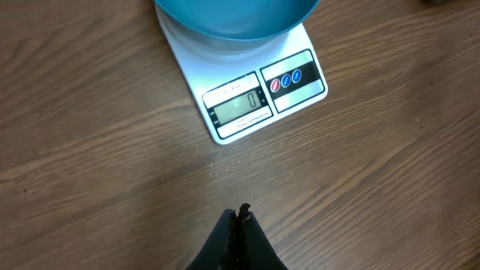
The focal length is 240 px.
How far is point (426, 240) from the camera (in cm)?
32.3
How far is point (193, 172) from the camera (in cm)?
27.7
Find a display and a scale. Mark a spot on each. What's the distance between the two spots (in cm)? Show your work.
Display: pixel (241, 105), depth ≈ 27.2 cm
Scale: pixel (253, 85), depth ≈ 27.4 cm
Offset across the image ≈ 2.7 cm
Depth offset = 27.4 − 27.2 = 0.2 cm
Total distance = √(offset across the image² + depth offset²) = √(2.7² + 0.2²) = 2.7 cm
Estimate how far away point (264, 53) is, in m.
0.27
